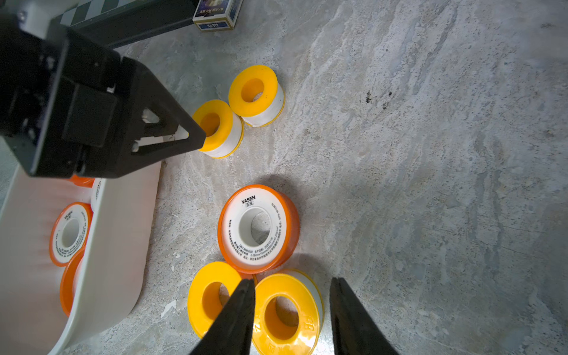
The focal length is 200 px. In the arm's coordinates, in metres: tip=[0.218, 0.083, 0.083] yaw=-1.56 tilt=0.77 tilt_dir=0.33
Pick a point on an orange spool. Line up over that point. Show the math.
Orange spool: at (257, 206)
Where the gripper would land: (315, 265)
Gap right in the picture ≈ -0.047 m
Gap up in the picture ≈ 0.046 m
Picture right, in the arm's axes = (cos(yaw), sin(yaw)) = (cos(-1.56), sin(-1.56)) = (0.011, -1.000)
Picture up, in the arm's axes = (-sin(yaw), cos(yaw)) = (1.000, 0.011)
Move = gap right × picture right + gap up × picture up = -0.047 × (0.011, -1.000) + 0.046 × (1.000, 0.011) = (0.045, 0.048) m
Goal = tip + move = (0.218, 0.083) + (0.045, 0.048) = (0.263, 0.131) m
Distance to move = √(0.045² + 0.048²) = 0.066 m
Lined up before the move (within 0.02 m)? 0.066 ≥ 0.02, so no
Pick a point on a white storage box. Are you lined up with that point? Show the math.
White storage box: at (131, 216)
Where the gripper would land: (315, 265)
Gap right in the picture ≈ -0.185 m
Gap up in the picture ≈ 0.038 m
Picture right, in the arm's axes = (cos(yaw), sin(yaw)) = (cos(-1.56), sin(-1.56)) = (0.011, -1.000)
Picture up, in the arm's axes = (-sin(yaw), cos(yaw)) = (1.000, 0.011)
Move = gap right × picture right + gap up × picture up = -0.185 × (0.011, -1.000) + 0.038 × (1.000, 0.011) = (0.036, 0.185) m
Goal = tip + move = (0.218, 0.083) + (0.036, 0.185) = (0.254, 0.268) m
Distance to move = √(0.036² + 0.185²) = 0.188 m
Lined up (within 0.02 m)? 0.188 ≥ 0.02, so no
